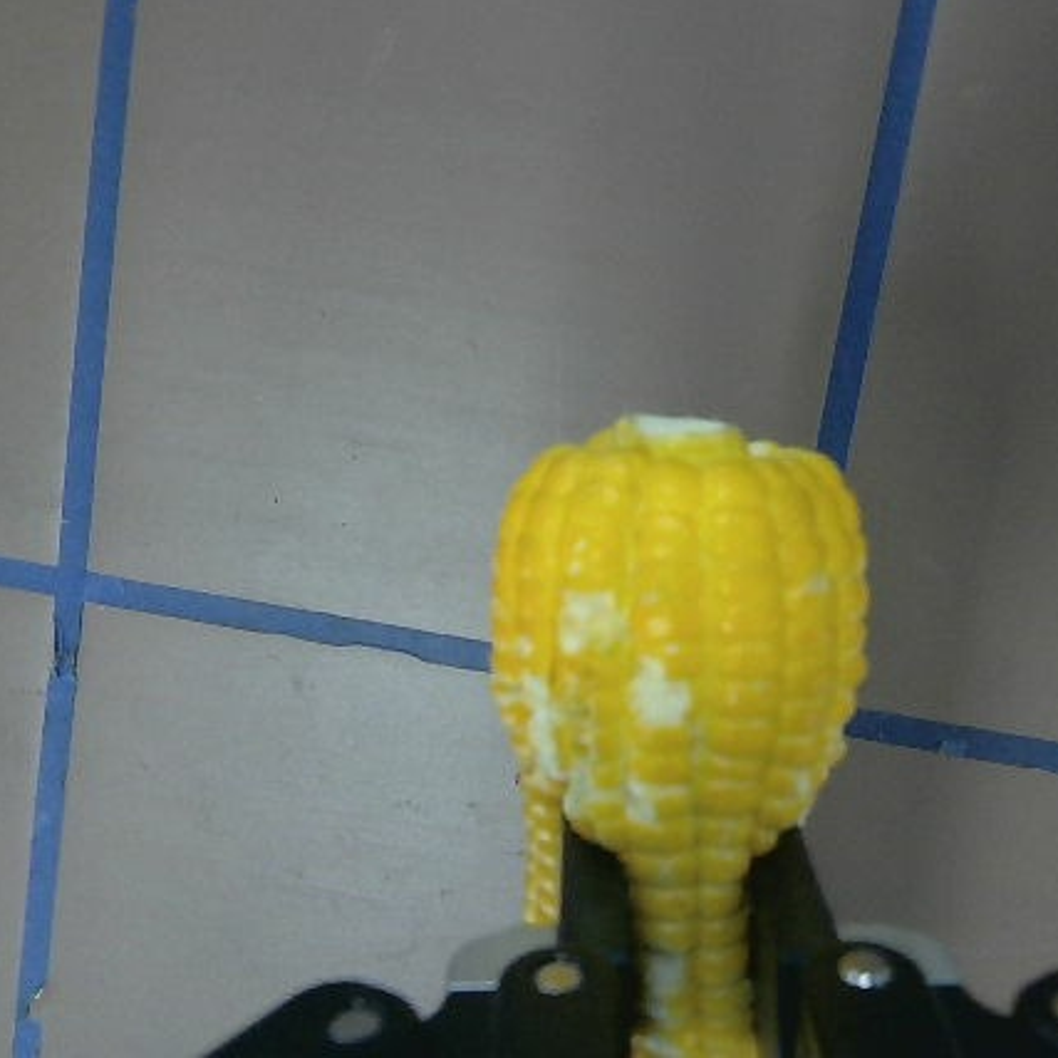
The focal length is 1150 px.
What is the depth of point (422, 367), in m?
0.360
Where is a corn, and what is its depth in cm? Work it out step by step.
Pixel: (682, 561)
Edge pixels: (511, 737), (841, 737)
Apparent size = 841 − 511 = 330 px
Actual size ≈ 4.2 cm
Depth = focal length × actual size / apparent size = 1150 × 4.2 / 330 = 14.6 cm
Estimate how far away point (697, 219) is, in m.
0.347
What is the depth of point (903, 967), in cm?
11.5
